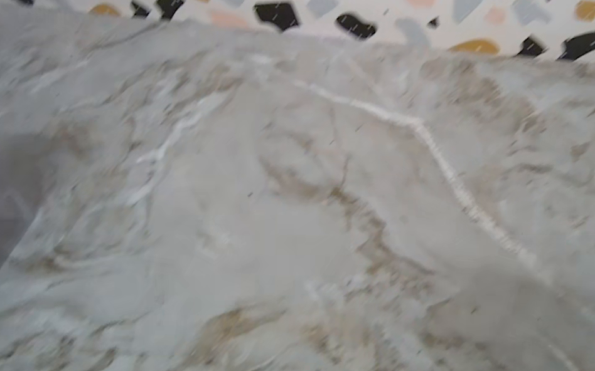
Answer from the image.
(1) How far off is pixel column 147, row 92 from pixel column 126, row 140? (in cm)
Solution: 6.5 cm
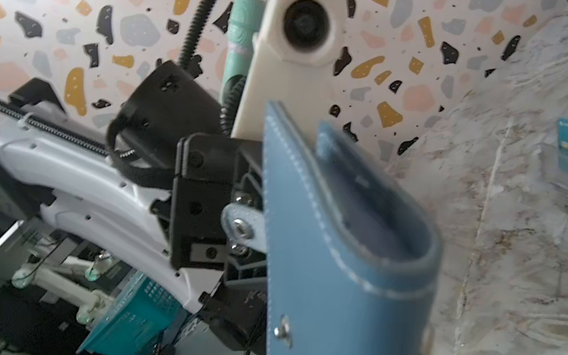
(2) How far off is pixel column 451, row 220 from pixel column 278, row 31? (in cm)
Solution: 37.4 cm
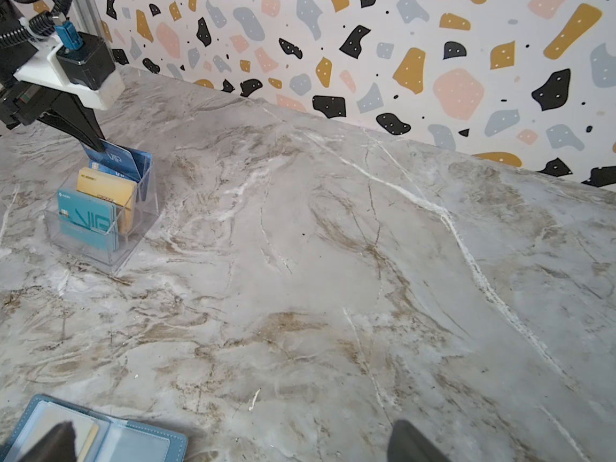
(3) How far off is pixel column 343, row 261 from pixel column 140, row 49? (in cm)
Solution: 59.4 cm
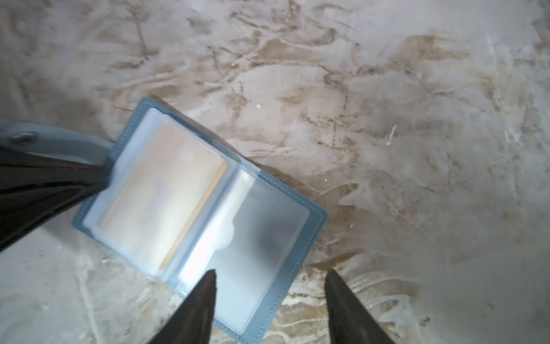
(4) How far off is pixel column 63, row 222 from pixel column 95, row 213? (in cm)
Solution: 2.5 cm
